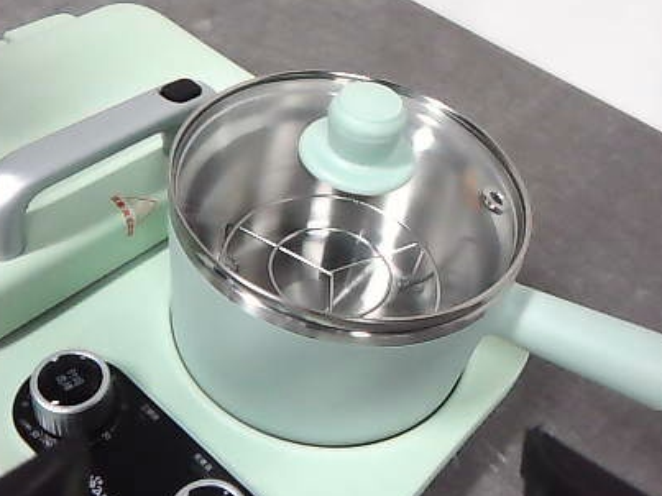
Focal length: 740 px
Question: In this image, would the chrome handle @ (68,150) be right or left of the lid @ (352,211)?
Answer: left

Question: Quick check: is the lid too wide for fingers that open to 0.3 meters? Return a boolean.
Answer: false

